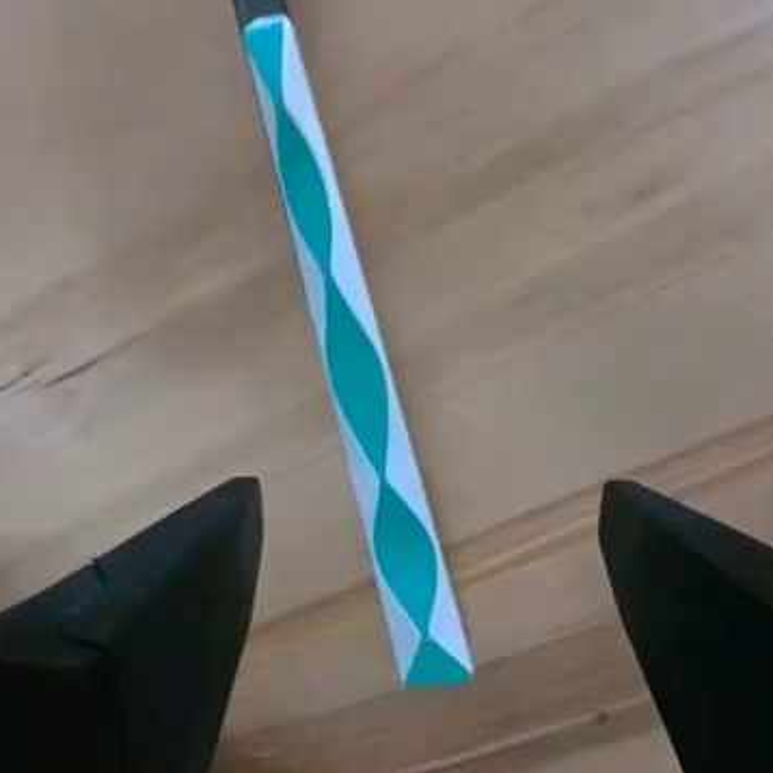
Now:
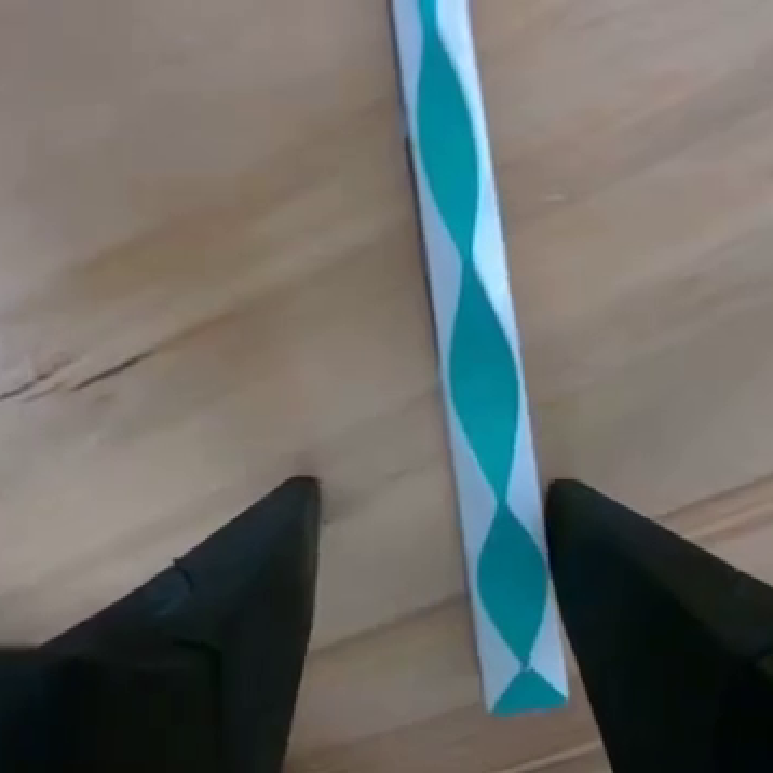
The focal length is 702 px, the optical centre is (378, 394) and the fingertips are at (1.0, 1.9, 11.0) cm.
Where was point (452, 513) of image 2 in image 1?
[352, 498]
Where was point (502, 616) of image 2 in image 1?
[402, 590]
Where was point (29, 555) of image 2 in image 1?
[19, 526]
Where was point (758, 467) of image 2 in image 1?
[619, 463]
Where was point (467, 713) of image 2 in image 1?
[400, 693]
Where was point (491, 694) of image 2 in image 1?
[402, 664]
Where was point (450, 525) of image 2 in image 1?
[354, 507]
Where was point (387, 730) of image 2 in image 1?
[329, 708]
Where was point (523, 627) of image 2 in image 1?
[421, 599]
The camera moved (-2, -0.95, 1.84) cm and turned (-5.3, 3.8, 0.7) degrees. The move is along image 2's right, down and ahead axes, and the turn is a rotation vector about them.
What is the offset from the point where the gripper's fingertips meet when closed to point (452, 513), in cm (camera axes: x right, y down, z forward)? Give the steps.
Same point in image 1: (352, 498)
Lens distortion: small
Without the rotation = (352, 498) rotated by (5.3, -3.8, -0.7) degrees = (307, 433)
Parallax in x = 307 - 452 = -145 px
Pixels from centre = 307 - 378 = -71 px
Depth = (focal length * move right - pixels from centre * move ahead) / parallax = (702 * (-2) - (-71) * 1.84) / (-145) = (-1404 - (-130.64)) / (-145) = -1273.36 / (-145) = 8.8 cm
Right of the camera = (x - centre x) * depth / focal length = (452 - 378) * 8.8 / 702 = 0.9 cm
Down from the camera = (y - centre y) * depth / focal length = (513 - 394) * 8.8 / 702 = 1.5 cm
Offset = (right, down, depth) - fingertips = (0.9, 1.5, 8.8) - (1.0, 1.9, 11.0) = (-0.1, -0.4, -2.2) cm
Would closing now pinch that exact spot? maybe
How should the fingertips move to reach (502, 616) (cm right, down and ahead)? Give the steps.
Same point in image 1: (402, 590)
Lens distortion: small
Without the rotation = (402, 590) rotated by (5.3, -3.8, -0.7) degrees = (357, 522)
Parallax in x = 357 - 502 = -145 px
Pixels from centre = 357 - 378 = -21 px
Depth = (focal length * move right - pixels from centre * move ahead) / parallax = (702 * (-2) - (-21) * 1.84) / (-145) = (-1404 - (-38.64)) / (-145) = -1365.36 / (-145) = 9.4 cm
Right of the camera = (x - centre x) * depth / focal length = (502 - 378) * 9.4 / 702 = 1.7 cm
Down from the camera = (y - centre y) * depth / focal length = (616 - 394) * 9.4 / 702 = 3.0 cm
Offset = (right, down, depth) - fingertips = (1.7, 3.0, 9.4) - (1.0, 1.9, 11.0) = (0.7, 1.1, -1.6) cm
Would closing now pinch that exact spot? yes
